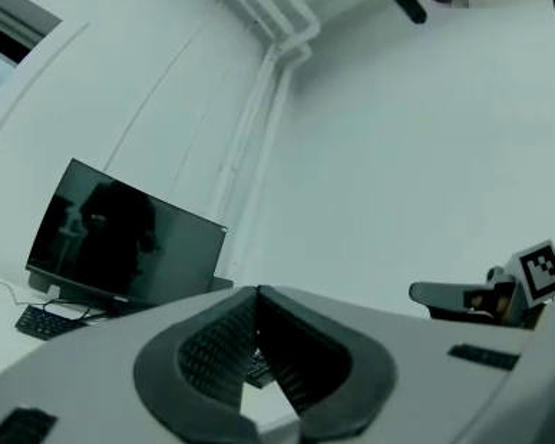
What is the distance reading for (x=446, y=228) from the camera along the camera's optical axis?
0.780 m

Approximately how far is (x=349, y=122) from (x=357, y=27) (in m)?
1.179

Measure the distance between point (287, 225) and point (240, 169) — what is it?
0.451m

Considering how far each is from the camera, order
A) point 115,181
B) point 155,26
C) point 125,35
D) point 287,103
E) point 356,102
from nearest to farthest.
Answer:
point 115,181 < point 125,35 < point 155,26 < point 356,102 < point 287,103

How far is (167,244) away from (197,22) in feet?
4.407

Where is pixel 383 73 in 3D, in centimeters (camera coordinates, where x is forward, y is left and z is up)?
(117.3, -73.6, 96.3)

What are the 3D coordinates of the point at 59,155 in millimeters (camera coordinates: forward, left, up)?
(565, 827, 224)

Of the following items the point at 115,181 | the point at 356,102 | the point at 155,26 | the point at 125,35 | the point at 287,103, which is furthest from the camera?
the point at 287,103

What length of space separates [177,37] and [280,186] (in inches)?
45.48

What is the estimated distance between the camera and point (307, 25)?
124.5cm

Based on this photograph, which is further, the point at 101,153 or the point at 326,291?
the point at 326,291

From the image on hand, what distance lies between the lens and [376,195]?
3.382 ft

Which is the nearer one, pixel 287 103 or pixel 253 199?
pixel 253 199

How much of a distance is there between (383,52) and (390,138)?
810 millimetres

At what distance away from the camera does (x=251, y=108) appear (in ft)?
3.944

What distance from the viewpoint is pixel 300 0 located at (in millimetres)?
1029

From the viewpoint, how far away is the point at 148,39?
75.2cm

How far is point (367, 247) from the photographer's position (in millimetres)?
990

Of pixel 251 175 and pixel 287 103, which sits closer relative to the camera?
pixel 251 175

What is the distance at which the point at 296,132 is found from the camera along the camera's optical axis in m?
1.583

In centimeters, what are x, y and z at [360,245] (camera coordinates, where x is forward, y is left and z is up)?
(101.4, -39.4, -11.8)

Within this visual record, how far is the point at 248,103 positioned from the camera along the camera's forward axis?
1.181 m

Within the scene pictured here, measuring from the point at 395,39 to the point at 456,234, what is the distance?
1.453 m
